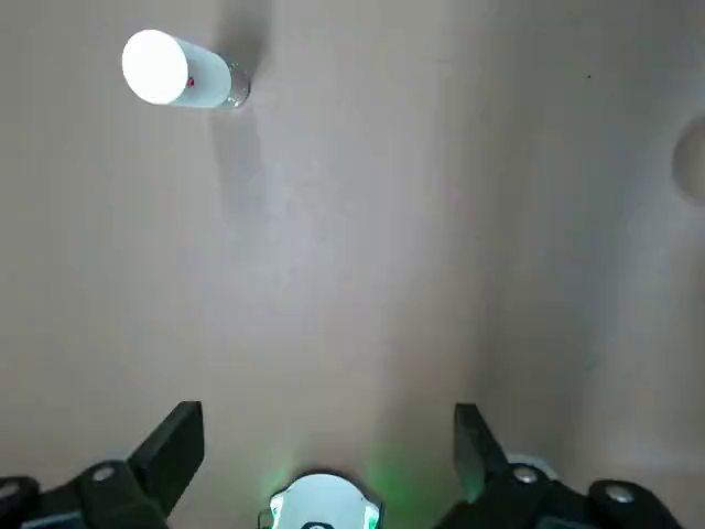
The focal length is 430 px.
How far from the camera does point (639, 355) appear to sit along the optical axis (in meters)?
0.618

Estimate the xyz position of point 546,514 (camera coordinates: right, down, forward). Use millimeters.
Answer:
(40, 51, 88)

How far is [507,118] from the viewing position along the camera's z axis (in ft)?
1.727

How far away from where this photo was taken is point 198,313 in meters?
0.637

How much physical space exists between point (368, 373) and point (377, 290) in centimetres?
13.6

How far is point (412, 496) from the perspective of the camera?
728 millimetres

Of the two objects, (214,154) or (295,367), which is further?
(295,367)

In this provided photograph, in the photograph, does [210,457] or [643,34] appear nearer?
[643,34]

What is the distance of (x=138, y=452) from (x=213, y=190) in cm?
51.0

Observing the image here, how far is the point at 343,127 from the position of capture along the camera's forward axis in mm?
541

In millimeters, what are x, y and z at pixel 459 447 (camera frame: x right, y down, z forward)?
(34, 58, 139)

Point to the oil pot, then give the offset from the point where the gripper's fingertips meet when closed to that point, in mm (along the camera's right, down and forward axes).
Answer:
(176, 76), offset (-146, -219, 213)

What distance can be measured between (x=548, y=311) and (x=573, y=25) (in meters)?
0.360

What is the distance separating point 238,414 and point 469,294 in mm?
415

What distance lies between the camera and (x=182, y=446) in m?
0.126

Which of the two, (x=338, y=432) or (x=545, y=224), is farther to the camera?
(x=338, y=432)

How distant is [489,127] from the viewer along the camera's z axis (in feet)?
1.742

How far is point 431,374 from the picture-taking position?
2.126ft
